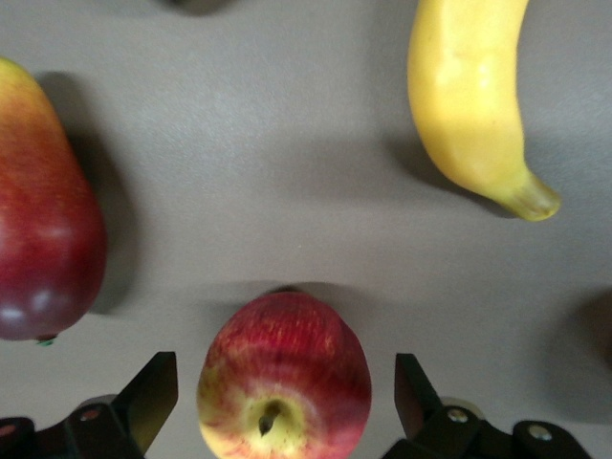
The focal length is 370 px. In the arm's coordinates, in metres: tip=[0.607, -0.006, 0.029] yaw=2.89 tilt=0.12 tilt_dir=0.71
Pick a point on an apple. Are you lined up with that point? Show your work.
Apple: at (284, 378)
Going straight down, the gripper lands at: (285, 373)
Error right in the image: about 0.004 m
Error up in the image: about 0.016 m
Image right, in the arm's axes = (cos(yaw), sin(yaw)) = (cos(2.89), sin(2.89)) = (-0.969, 0.249)
Image up, in the arm's axes = (-sin(yaw), cos(yaw)) = (-0.249, -0.969)
Move = error right * image right + error up * image up = 0.004 * (-0.969, 0.249) + 0.016 * (-0.249, -0.969) = (-0.008, -0.015) m
Target = tip + move = (0.607, -0.006) + (-0.008, -0.015) = (0.599, -0.021) m
Distance to move = sqrt((-0.008)^2 + (-0.015)^2) = 0.017 m
Lined up (within 0.02 m)? 0.017 < 0.02, so yes
